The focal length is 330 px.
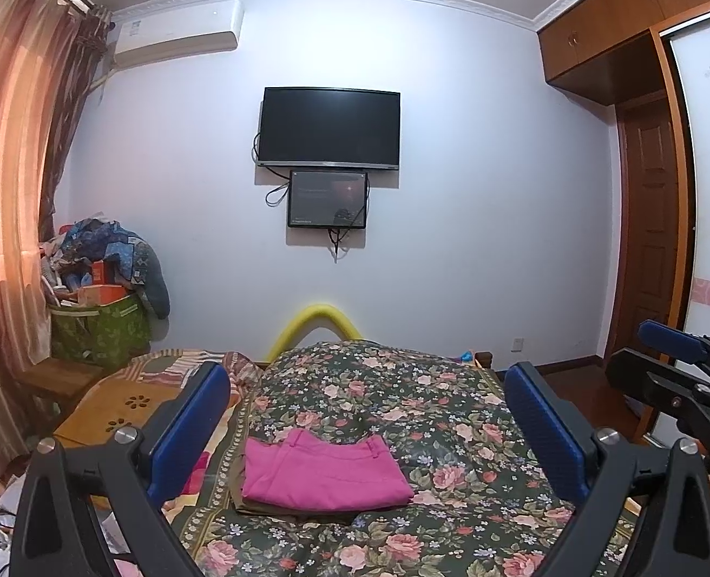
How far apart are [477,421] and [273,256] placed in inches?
53.16

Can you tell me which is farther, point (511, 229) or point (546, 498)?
point (511, 229)

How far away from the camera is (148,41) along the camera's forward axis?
125.7 centimetres

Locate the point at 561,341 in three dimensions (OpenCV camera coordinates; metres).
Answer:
(1.481, 0.405, 2.048)

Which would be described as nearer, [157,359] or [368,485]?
[368,485]

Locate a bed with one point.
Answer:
(366,561)

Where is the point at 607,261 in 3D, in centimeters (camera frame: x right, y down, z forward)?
(190.9, -17.6, 197.8)

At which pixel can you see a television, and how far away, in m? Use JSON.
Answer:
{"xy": [329, 129], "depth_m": 1.545}

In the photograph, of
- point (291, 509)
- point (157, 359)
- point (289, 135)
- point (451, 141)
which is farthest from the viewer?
point (451, 141)

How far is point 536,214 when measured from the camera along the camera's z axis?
183.6cm

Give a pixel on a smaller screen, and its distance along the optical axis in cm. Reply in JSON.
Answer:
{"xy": [327, 199], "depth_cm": 161.5}

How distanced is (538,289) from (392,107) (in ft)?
4.735

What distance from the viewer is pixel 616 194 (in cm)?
184.6

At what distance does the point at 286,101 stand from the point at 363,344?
1268 mm

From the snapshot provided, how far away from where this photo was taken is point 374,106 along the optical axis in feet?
5.077

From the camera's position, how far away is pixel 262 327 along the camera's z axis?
177.4 centimetres

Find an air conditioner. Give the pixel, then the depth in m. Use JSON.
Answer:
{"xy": [179, 33], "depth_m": 1.275}

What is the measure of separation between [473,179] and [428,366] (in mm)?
1254

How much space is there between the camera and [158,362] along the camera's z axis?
106.7 cm

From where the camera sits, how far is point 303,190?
1.595 metres

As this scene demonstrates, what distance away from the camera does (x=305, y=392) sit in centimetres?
85.0
